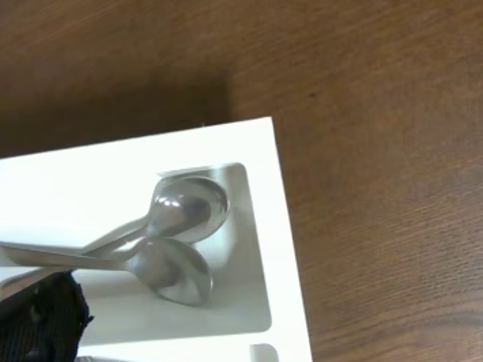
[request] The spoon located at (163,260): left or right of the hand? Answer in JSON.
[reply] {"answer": "left"}
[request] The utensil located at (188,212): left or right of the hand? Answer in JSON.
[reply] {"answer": "left"}
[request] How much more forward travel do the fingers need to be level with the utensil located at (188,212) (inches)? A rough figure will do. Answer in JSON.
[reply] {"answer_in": 6}
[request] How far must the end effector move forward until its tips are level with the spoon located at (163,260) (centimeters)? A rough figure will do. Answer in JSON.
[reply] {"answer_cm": 15}
